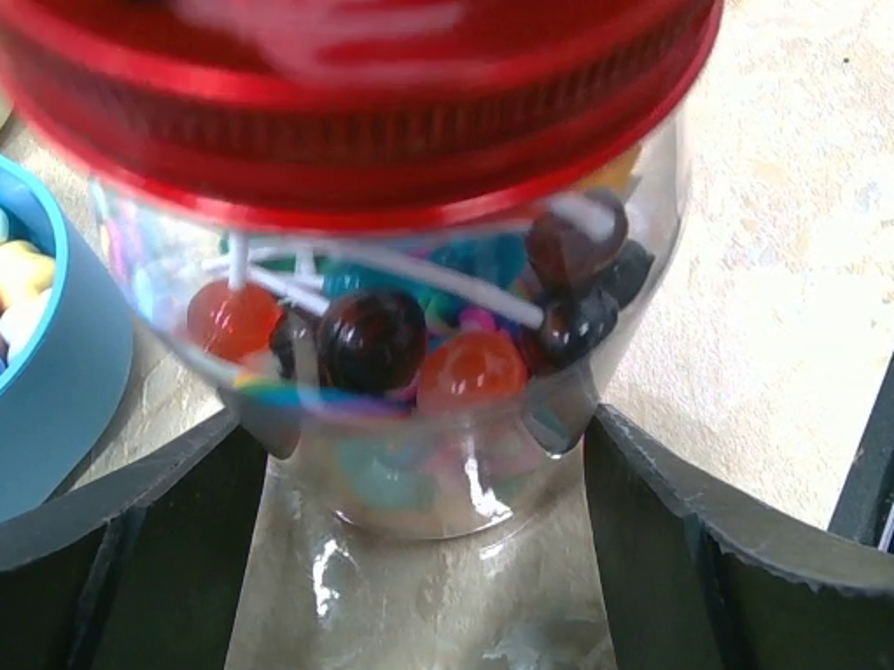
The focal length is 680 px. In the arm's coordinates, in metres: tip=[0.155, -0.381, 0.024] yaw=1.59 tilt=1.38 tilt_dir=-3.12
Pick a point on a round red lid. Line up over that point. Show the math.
Round red lid: pixel (354, 56)
Going straight down, the gripper lands at: (431, 445)
Error right in the picture ≈ 0.003 m
Error up in the picture ≈ -0.019 m (measured in the arm's xy plane; from this camera angle, the point appears above the landing spot)
Picture right, in the arm's axes = (cos(yaw), sin(yaw)) = (cos(1.59), sin(1.59)) = (-0.019, 1.000)
Picture up, in the arm's axes = (-sin(yaw), cos(yaw)) = (-1.000, -0.019)
Move = error right * picture right + error up * picture up = 0.003 * (-0.019, 1.000) + (-0.019) * (-1.000, -0.019) = (0.019, 0.003) m
New position = tip + move = (0.155, -0.381) + (0.019, 0.003) = (0.174, -0.378) m
Length of the move = sqrt(0.019^2 + 0.003^2) = 0.019 m
Lined up already (within 0.02 m)? 0.019 < 0.02, so yes
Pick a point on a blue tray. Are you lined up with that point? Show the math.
Blue tray: pixel (0, 460)
Going straight down, the gripper lands at: (431, 445)
Error right in the picture ≈ -0.079 m
Error up in the picture ≈ -0.014 m
Picture right, in the arm's axes = (cos(yaw), sin(yaw)) = (cos(1.59), sin(1.59)) = (-0.019, 1.000)
Picture up, in the arm's axes = (-sin(yaw), cos(yaw)) = (-1.000, -0.019)
Move = error right * picture right + error up * picture up = -0.079 * (-0.019, 1.000) + (-0.014) * (-1.000, -0.019) = (0.016, -0.079) m
New position = tip + move = (0.155, -0.381) + (0.016, -0.079) = (0.171, -0.460) m
Length of the move = sqrt(0.016^2 + (-0.079)^2) = 0.081 m
Lined up (within 0.02 m)? 0.081 >= 0.02, so no
